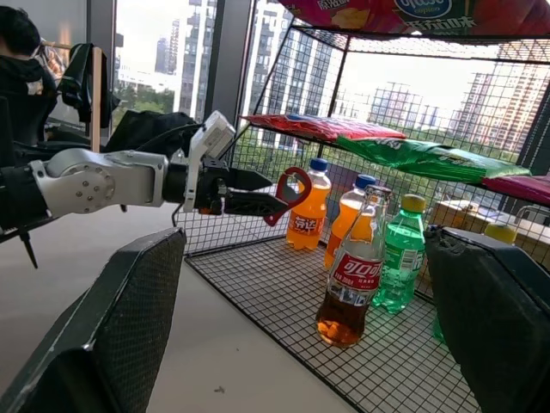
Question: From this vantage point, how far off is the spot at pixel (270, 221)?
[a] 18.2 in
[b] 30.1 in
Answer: [a] 18.2 in

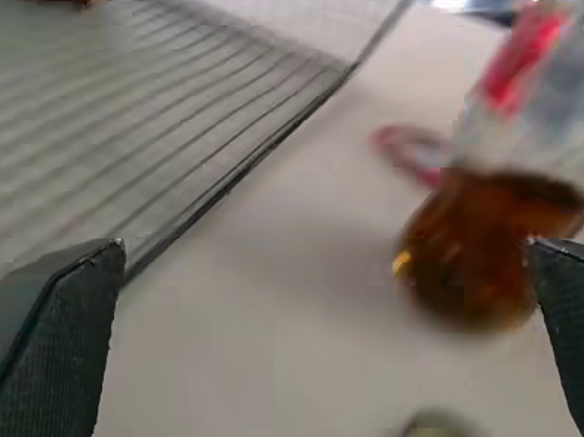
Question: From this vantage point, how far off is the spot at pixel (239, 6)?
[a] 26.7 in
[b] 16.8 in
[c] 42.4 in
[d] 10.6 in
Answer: [b] 16.8 in

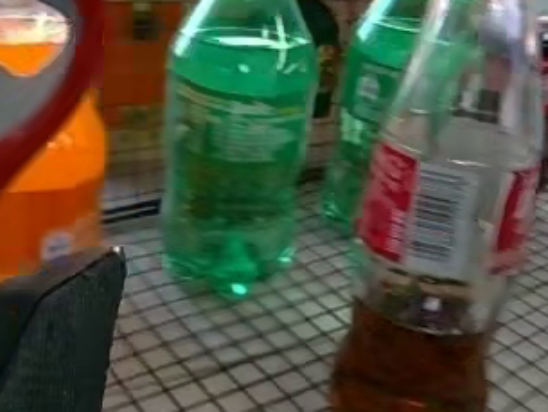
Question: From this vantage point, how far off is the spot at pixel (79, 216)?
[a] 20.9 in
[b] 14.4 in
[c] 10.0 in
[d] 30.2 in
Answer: [c] 10.0 in

